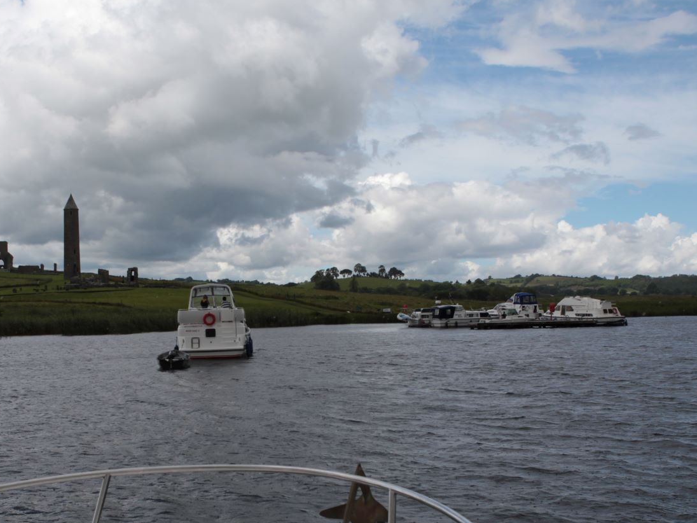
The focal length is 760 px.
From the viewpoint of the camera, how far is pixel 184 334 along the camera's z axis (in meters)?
51.4

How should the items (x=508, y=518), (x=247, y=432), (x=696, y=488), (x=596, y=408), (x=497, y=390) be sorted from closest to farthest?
(x=508, y=518)
(x=696, y=488)
(x=247, y=432)
(x=596, y=408)
(x=497, y=390)

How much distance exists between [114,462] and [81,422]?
7559 millimetres

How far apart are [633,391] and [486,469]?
17.7 metres

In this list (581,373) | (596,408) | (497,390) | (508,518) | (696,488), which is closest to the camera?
(508,518)

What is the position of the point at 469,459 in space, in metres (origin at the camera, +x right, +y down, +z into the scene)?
(3.03, 4.98, 18.94)

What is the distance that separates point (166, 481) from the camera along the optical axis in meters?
16.5

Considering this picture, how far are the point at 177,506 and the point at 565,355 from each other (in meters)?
46.8

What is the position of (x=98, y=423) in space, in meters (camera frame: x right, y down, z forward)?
(-8.53, 5.52, 24.95)

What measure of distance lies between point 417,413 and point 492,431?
15.2 feet

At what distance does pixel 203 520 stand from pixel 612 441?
12.7 metres

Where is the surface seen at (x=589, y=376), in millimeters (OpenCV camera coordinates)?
(12348, 6010, 39556)

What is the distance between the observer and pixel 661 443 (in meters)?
21.0

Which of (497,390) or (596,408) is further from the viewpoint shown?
(497,390)

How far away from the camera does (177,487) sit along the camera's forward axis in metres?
15.9

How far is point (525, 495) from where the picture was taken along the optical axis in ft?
49.7

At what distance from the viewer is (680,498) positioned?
594 inches

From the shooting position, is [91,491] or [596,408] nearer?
[91,491]

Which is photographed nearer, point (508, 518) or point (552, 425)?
point (508, 518)

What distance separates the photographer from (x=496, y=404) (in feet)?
95.6

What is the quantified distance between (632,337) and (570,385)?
161 ft

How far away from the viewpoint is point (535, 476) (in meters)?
17.0

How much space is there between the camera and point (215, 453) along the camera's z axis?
20.2 m
